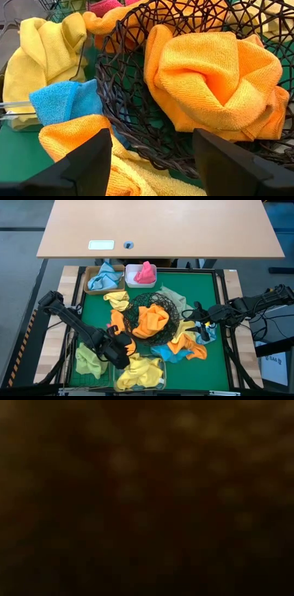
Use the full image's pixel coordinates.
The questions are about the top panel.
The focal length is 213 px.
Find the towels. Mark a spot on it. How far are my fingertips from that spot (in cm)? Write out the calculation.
Where the fingertips would meet: pixel (153, 141), depth ≈ 10.9 cm
Towels: pixel (211, 78), depth ≈ 24.9 cm
Ahead = object depth - fingertip depth = 24.9 - 10.9 = 14.0 cm
Right of the fingertips ≈ 8.2 cm
Down from the fingertips ≈ -4.9 cm
Total distance = √(ahead² + right² + down²) = √(14.0² + 8.2² + (-4.9)²) = 16.9 cm
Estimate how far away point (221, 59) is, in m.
0.240
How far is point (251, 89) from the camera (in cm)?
23.6
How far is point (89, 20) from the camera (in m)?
0.345
